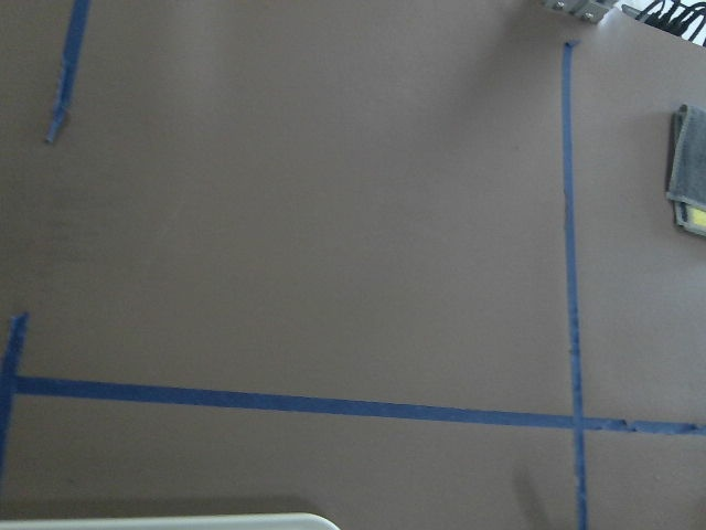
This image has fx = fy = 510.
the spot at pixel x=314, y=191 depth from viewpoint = 372 millimeters
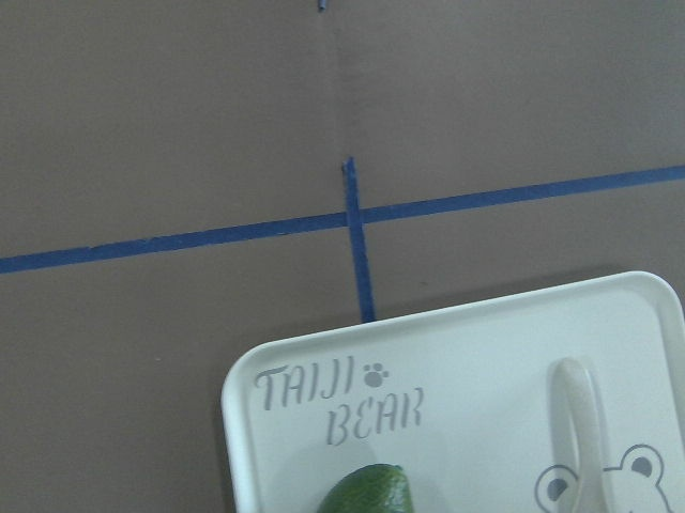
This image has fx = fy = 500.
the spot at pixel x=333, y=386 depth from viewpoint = 316 millimeters
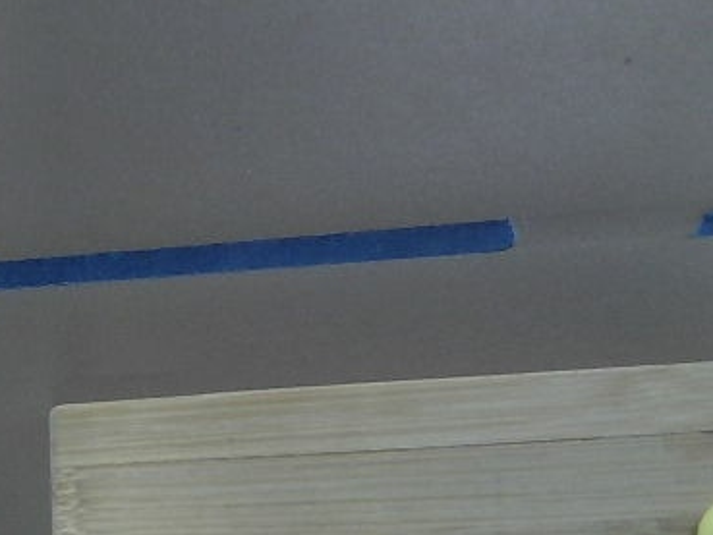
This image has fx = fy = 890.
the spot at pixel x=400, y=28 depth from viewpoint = 300 millimeters
